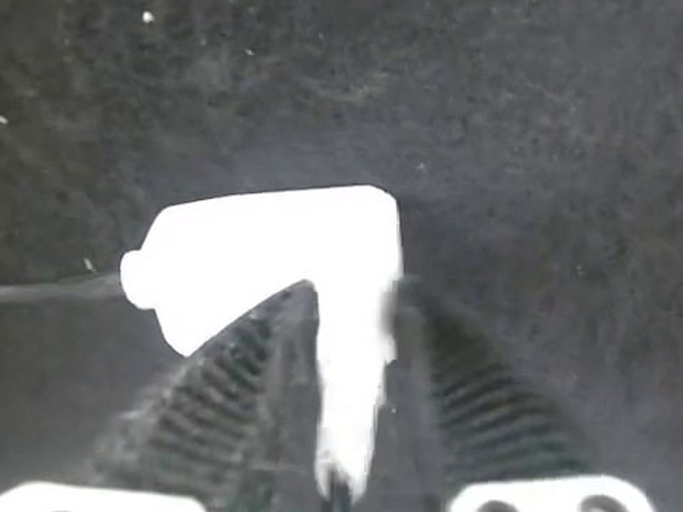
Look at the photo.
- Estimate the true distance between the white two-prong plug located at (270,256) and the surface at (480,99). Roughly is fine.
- Just about 5 cm.
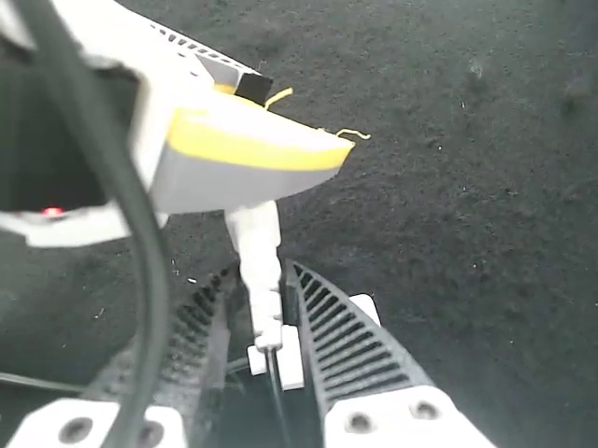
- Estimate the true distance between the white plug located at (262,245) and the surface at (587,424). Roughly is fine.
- Just about 16 cm.
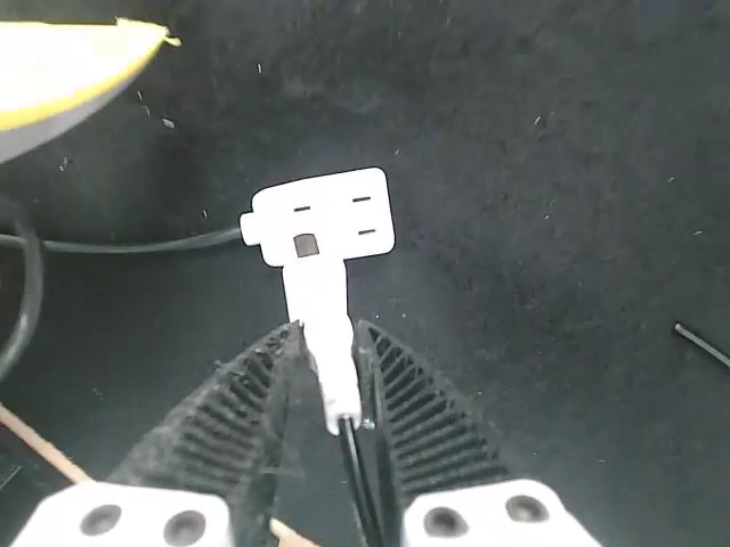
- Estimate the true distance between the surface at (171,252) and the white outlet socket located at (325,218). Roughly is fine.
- Just about 7 cm.
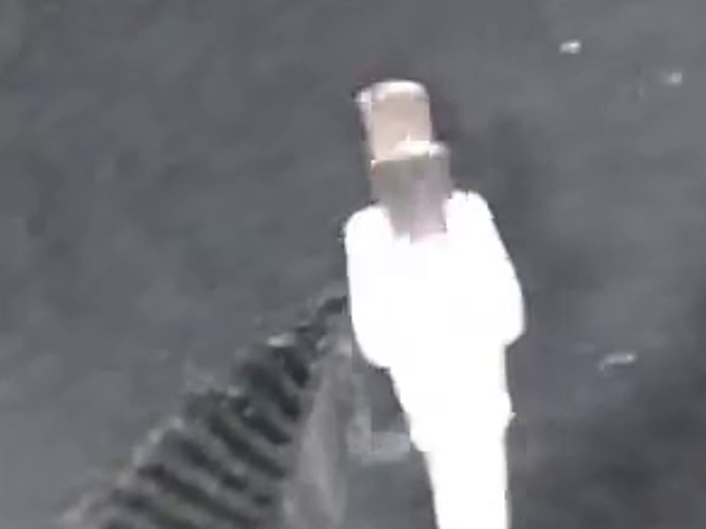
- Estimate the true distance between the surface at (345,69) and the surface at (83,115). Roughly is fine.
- Just about 3 cm.
